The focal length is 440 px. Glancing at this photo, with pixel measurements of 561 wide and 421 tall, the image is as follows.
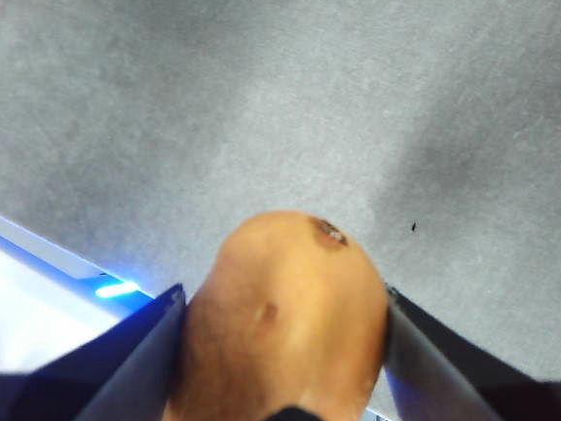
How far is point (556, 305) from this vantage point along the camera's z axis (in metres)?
0.29

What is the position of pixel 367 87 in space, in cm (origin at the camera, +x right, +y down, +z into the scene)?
(6.0, -8.6, 30.4)

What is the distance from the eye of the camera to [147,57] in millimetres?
326

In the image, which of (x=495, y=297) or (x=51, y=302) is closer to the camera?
(x=495, y=297)

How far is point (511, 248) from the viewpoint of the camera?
0.965ft

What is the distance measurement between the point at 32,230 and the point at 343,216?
0.784 ft

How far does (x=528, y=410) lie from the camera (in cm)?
7.0

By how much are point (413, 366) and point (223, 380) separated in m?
0.05

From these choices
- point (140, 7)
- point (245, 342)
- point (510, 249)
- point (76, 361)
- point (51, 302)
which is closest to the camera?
point (76, 361)

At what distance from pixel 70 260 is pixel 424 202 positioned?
269 millimetres

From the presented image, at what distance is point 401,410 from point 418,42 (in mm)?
253

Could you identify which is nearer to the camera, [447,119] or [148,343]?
[148,343]

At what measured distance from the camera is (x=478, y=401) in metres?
0.08

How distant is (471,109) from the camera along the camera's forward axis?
295 millimetres

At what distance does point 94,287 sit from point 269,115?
0.19m

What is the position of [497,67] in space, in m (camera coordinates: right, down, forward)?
(0.144, -0.095, 0.291)

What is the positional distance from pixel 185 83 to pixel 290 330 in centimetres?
26.1

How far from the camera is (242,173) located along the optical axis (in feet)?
1.05

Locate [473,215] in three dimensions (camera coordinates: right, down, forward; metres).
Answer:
(0.131, 0.004, 0.297)

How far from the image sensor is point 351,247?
12.3cm

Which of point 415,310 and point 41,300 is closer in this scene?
point 415,310

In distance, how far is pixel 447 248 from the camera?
0.30 meters

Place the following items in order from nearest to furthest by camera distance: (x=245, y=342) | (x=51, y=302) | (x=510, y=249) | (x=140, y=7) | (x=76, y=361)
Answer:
(x=76, y=361) < (x=245, y=342) < (x=510, y=249) < (x=140, y=7) < (x=51, y=302)
